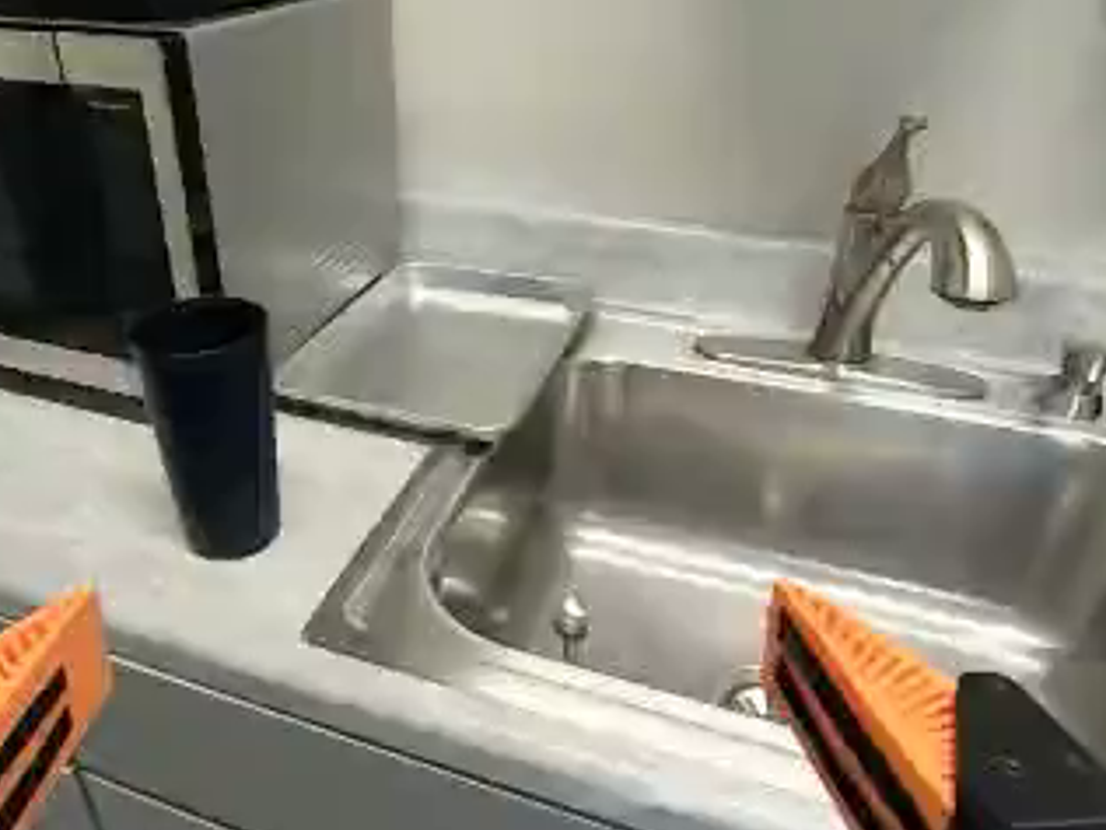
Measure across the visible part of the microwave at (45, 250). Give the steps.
Real size ≈ 29.1 cm
Edges: (35, 23), (51, 377)
Size in the image = √((51 - 35)² + (377 - 23)²) = 354 px
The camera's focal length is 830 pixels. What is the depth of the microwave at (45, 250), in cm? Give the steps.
Distance = focal length × real size / size in the image = 830 × 29.1 / 354 = 68.2 cm
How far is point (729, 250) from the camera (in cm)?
87.7
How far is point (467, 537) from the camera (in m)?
0.663
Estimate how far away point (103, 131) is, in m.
0.590
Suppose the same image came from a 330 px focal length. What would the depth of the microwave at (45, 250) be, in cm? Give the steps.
Distance = focal length × real size / size in the image = 330 × 29.1 / 354 = 27.1 cm
